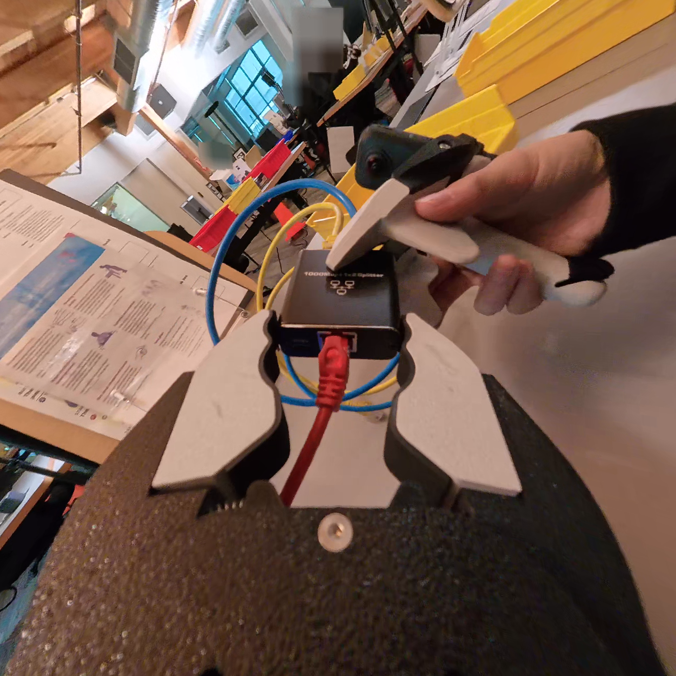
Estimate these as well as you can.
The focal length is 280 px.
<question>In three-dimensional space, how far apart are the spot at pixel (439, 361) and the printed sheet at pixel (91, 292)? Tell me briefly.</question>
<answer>About 0.52m apart.</answer>
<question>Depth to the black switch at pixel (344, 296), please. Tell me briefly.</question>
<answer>Looks like 0.13m.</answer>
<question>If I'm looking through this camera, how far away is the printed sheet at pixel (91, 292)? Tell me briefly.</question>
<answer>Estimated at 0.42m.</answer>
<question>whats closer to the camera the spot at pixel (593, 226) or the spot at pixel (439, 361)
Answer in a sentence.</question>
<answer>Pretty sure it's the spot at pixel (439, 361).</answer>
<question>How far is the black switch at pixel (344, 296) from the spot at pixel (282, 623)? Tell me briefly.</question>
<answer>Best guess: 0.11m.</answer>
